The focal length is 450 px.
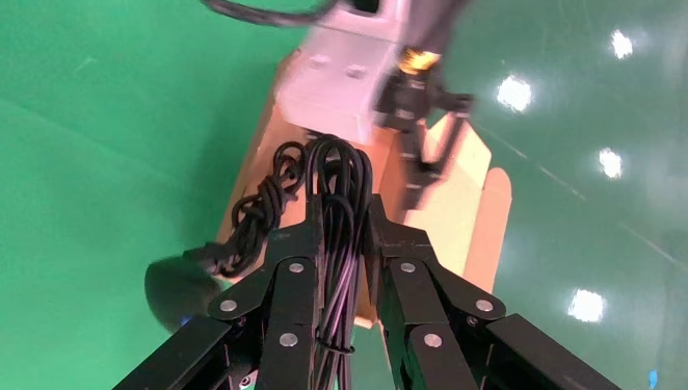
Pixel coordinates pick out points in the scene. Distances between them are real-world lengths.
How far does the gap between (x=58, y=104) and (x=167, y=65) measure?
0.340ft

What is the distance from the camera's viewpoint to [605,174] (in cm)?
88.0

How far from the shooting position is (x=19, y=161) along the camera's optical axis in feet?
1.165

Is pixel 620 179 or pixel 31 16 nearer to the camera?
pixel 31 16

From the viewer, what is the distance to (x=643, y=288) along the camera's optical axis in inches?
36.90

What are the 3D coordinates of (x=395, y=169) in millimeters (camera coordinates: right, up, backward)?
(58, 30, -530)

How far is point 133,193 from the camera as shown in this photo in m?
0.402

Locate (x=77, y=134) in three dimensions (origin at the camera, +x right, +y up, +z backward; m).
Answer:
(-0.232, 0.052, -0.380)

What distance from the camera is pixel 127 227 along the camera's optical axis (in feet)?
1.304

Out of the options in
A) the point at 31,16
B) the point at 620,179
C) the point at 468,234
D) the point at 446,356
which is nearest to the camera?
the point at 446,356

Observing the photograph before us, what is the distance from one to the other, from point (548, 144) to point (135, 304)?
2.245ft

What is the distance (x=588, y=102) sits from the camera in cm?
86.3

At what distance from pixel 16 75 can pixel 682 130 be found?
1258 millimetres

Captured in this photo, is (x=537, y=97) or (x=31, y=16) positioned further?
(x=537, y=97)

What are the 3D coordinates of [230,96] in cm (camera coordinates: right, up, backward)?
(-11.7, 10.1, -46.1)

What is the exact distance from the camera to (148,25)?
421mm

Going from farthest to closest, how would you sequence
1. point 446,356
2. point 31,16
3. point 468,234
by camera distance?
1. point 468,234
2. point 31,16
3. point 446,356

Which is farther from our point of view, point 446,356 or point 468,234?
point 468,234

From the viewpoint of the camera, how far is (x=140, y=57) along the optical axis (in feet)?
1.360

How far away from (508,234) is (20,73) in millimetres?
647

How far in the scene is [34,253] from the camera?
1.170 ft

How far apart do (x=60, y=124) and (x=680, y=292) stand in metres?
1.205

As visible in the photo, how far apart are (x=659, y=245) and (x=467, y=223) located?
0.618 m
